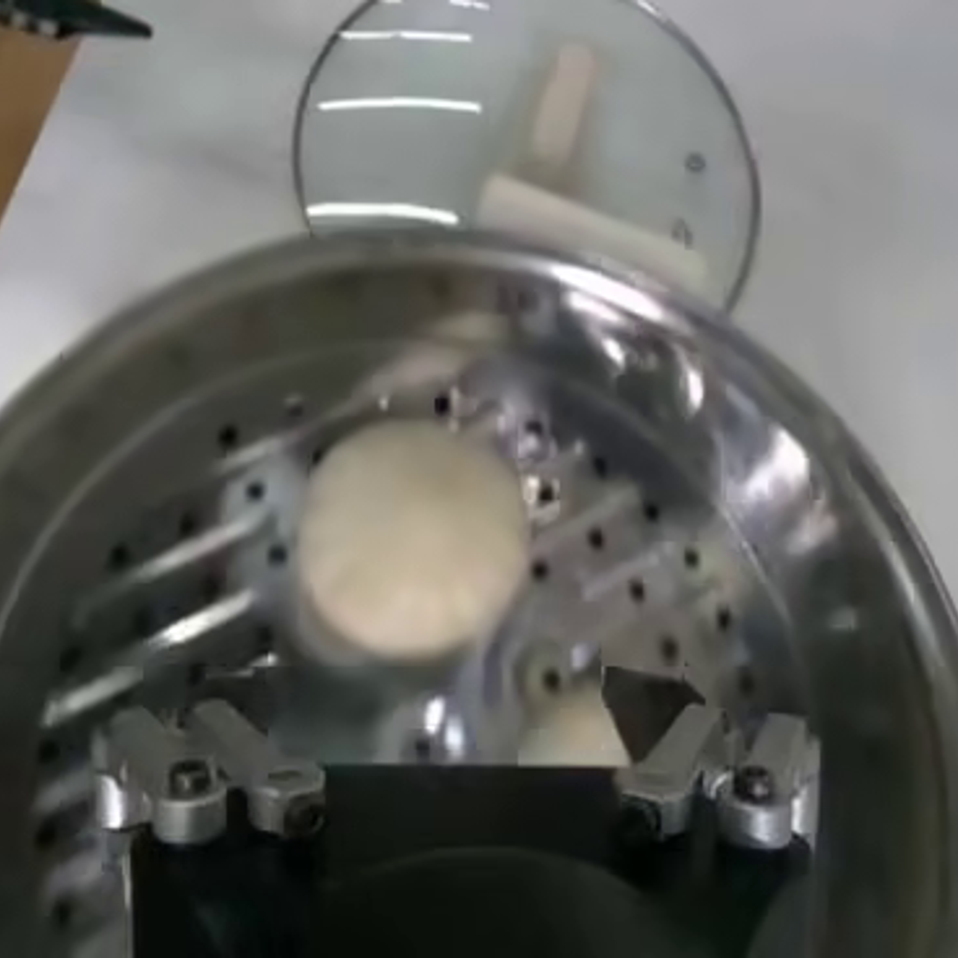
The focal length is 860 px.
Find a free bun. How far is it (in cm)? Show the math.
Position in the image: (410, 540)
Opposite edges: (413, 423), (413, 659)
Span in the image = 659 - 423 = 236 px
Physical span ~ 7.5 cm
Depth = focal length * physical span / span in the image = 860 * 7.5 / 236 = 27.3 cm
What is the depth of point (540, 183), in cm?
44.7
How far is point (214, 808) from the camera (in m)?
0.142
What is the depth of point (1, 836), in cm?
25.6
